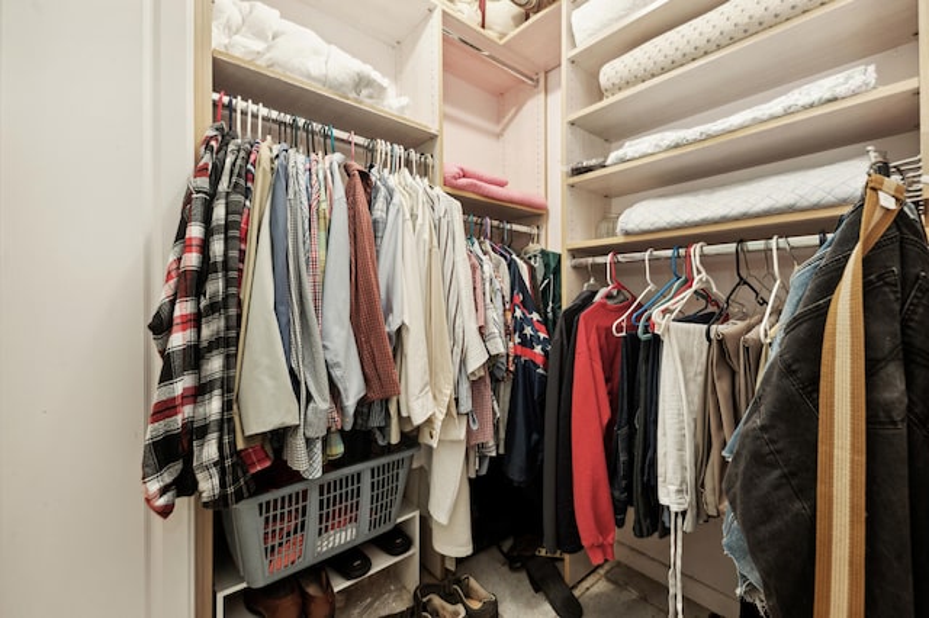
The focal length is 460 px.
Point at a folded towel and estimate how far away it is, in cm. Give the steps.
Position in the image: (497, 192)
Edge pixels: (446, 179), (547, 205)
Size in pixels = sqrt((547 - 446)^2 + (205 - 179)^2) = 104 px
Actual size ≈ 36.9 cm
Depth = focal length * actual size / size in pixels = 460 * 36.9 / 104 = 163.2 cm
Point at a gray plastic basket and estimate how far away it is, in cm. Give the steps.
Position in the image: (315, 517)
Edge pixels: (232, 556), (418, 447)
Size in pixels = sqrt((418 - 232)^2 + (556 - 447)^2) = 216 px
Actual size ≈ 55.6 cm
Depth = focal length * actual size / size in pixels = 460 * 55.6 / 216 = 118.4 cm
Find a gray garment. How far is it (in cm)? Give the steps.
Position in the image: (305, 332)
Edge pixels: (296, 153), (311, 478)
Size in pixels = sqrt((311 - 296)^2 + (478 - 153)^2) = 325 px
Actual size ≈ 71.8 cm
Depth = focal length * actual size / size in pixels = 460 * 71.8 / 325 = 101.6 cm
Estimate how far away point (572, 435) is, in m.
1.271
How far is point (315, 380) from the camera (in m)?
1.004
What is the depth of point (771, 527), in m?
0.604
